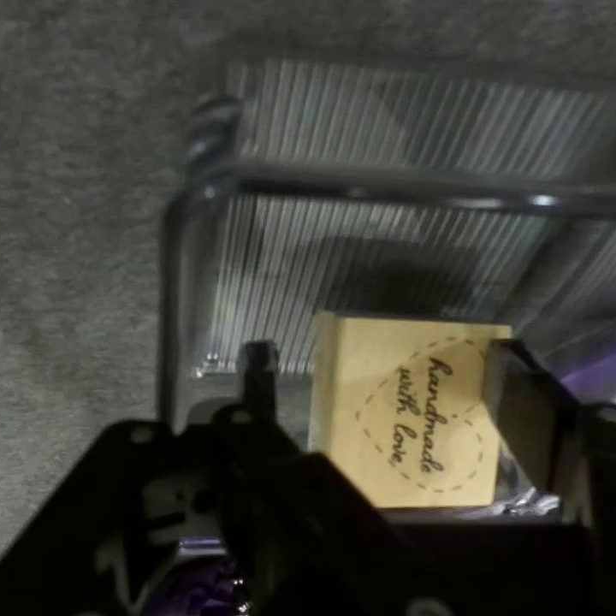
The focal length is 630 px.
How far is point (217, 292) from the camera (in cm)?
17.2
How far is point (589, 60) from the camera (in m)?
0.134
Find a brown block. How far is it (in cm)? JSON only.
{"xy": [412, 411], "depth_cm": 15.8}
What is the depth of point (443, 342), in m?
0.158
